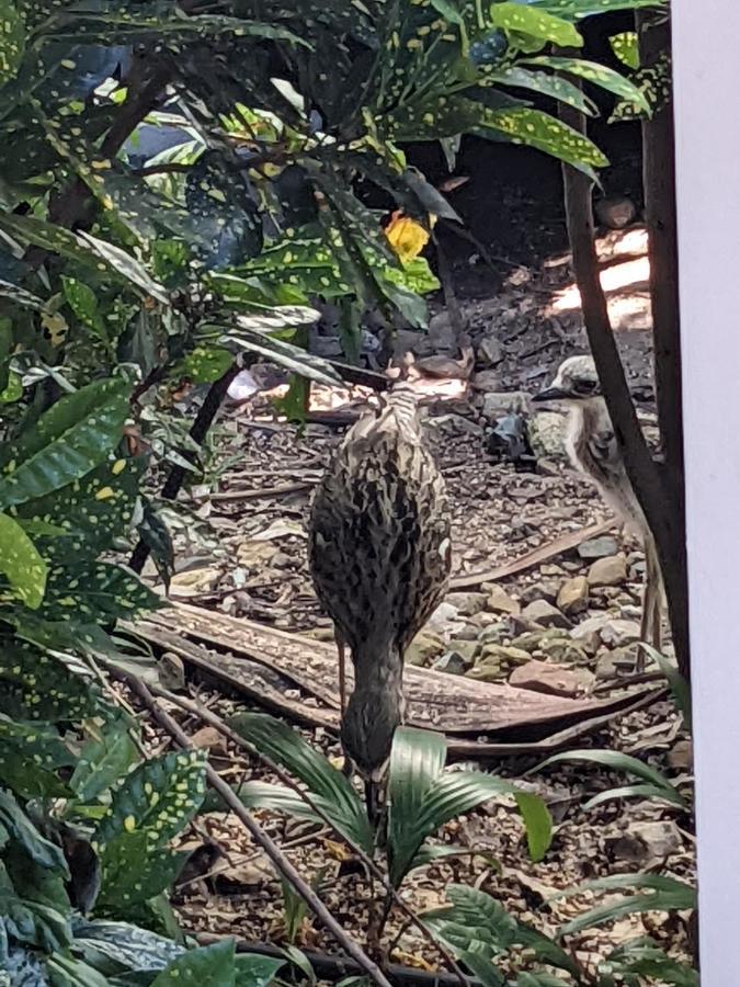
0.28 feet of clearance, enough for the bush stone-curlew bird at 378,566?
no
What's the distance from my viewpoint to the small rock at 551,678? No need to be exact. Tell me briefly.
Maybe 6 feet.
